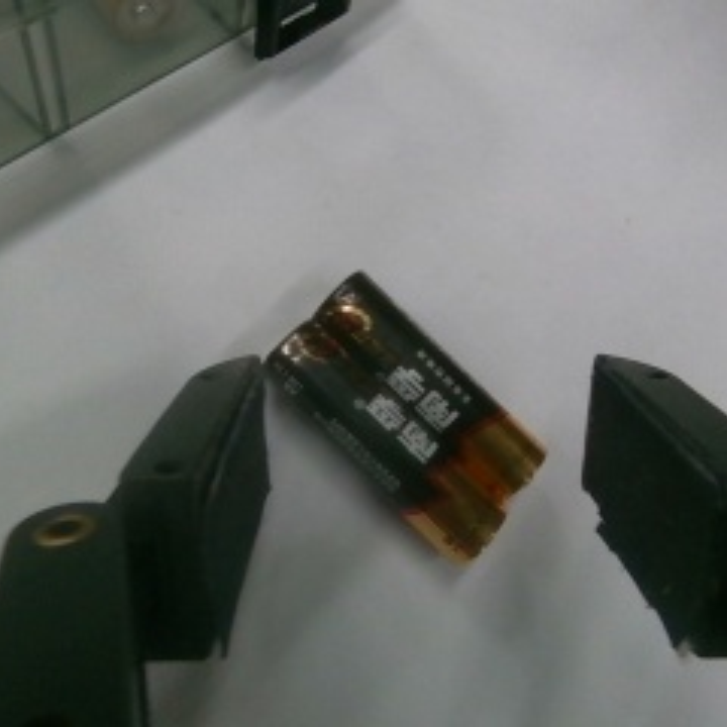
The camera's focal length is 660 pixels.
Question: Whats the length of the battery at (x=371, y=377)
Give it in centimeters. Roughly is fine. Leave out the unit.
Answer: 5

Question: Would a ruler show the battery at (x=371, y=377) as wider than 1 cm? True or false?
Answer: True

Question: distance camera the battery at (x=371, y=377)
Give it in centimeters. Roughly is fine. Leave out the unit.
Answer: 12

